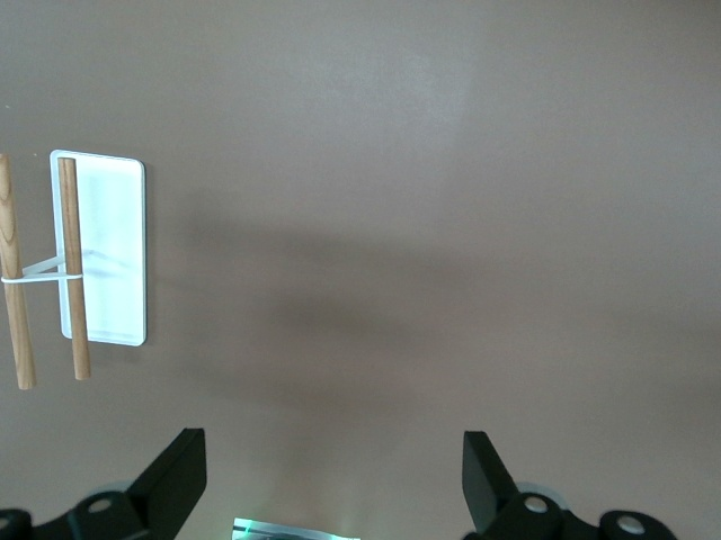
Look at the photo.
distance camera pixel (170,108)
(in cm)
Approx. 49.5cm

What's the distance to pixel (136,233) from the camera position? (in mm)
Approx. 532mm

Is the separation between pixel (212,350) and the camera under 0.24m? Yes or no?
No

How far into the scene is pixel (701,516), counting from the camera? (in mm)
Approx. 658mm

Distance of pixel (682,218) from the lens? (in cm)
Approx. 53.1cm

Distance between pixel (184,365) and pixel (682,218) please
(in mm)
Approx. 663mm

